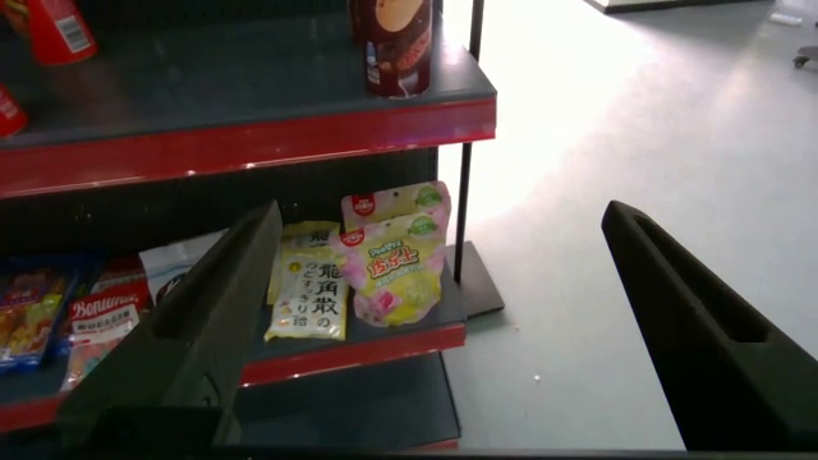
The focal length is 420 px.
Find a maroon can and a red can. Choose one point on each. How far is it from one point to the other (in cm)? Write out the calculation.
Maroon can: at (398, 46), depth ~ 37.2 cm
Red can: at (58, 26), depth ~ 46.7 cm
Difference across the image ~ 39.0 cm
Depth difference = 46.7 - 37.2 = 9.5 cm
Total distance = sqrt(difference across the image**2 + depth difference**2) = sqrt(39.0**2 + 9.5**2) = 40.1 cm
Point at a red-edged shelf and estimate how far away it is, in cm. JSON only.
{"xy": [256, 141], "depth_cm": 38.9}
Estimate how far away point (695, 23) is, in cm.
316.1
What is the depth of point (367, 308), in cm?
69.1
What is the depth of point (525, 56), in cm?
275.3
